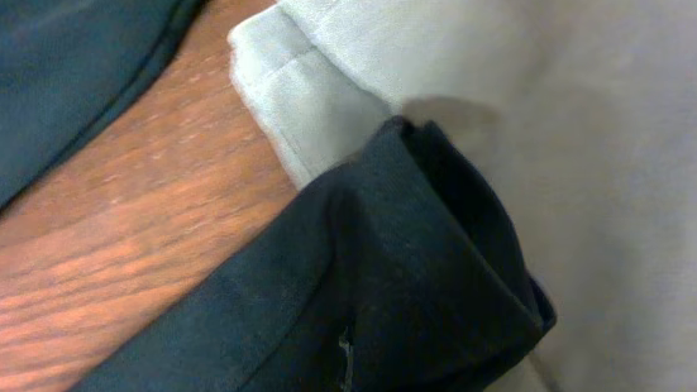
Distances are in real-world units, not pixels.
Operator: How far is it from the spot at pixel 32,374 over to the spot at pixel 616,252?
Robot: 0.174 meters
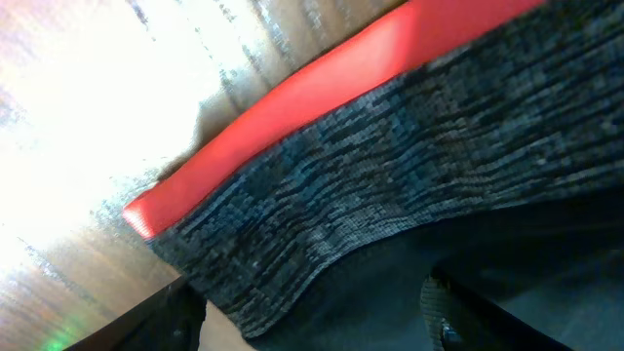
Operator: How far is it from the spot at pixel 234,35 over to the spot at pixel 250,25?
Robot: 0.004 meters
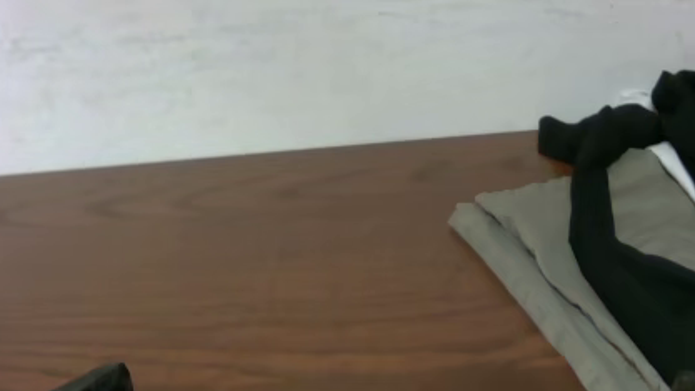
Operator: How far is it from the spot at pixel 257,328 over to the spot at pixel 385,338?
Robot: 0.090 meters
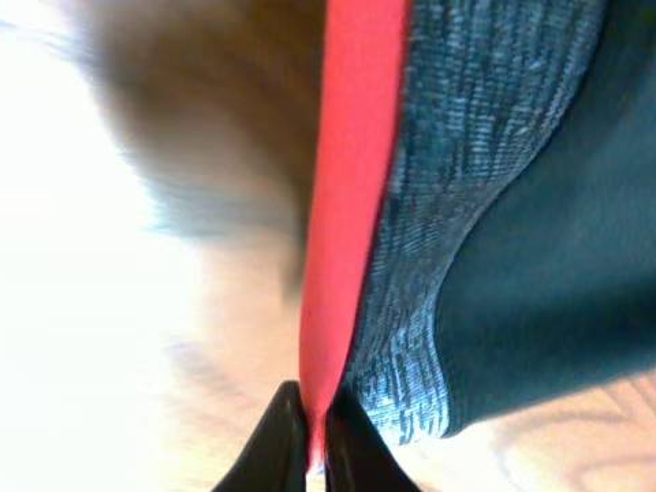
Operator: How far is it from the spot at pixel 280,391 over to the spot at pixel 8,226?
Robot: 0.071 meters
